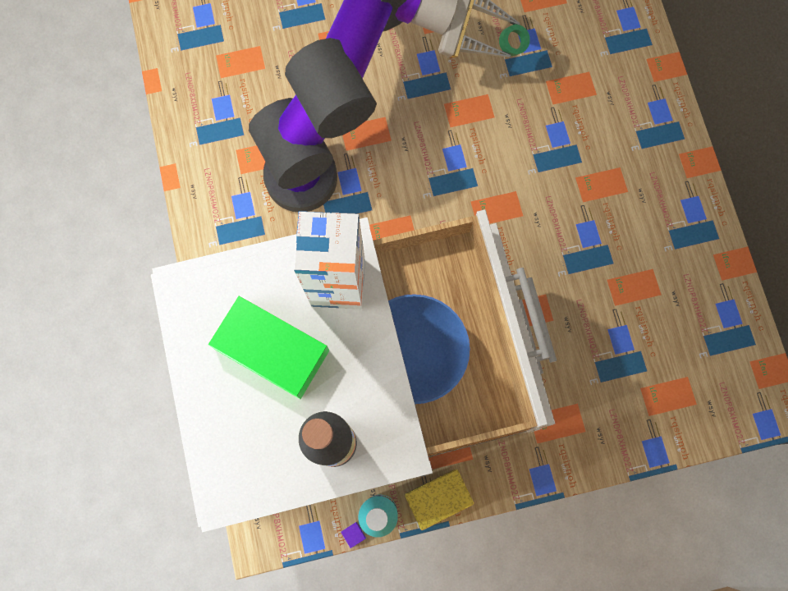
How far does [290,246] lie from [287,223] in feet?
1.224

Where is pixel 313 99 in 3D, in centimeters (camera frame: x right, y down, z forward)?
(-11.8, -28.9, 118.0)

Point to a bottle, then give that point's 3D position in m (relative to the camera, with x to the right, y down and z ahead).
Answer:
(327, 439), at (-0.068, 0.146, 0.808)

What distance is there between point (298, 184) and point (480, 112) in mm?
396

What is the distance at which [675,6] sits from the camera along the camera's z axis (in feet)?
4.952

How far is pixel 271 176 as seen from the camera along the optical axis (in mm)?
1441

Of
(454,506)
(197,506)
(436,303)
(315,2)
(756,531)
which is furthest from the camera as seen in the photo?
(756,531)

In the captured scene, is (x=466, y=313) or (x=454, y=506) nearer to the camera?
(x=466, y=313)

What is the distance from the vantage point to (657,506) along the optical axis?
6.603ft

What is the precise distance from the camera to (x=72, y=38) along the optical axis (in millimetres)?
2307

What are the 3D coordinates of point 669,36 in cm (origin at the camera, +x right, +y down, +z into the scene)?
(53.2, -50.0, 154.2)

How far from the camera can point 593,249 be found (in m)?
1.446

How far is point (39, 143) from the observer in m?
2.235

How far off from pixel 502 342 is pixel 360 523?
0.350m

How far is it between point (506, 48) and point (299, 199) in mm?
448

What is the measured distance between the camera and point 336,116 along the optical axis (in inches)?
46.81

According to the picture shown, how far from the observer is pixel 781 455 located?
2.040m

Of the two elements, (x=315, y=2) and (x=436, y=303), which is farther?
(x=315, y=2)
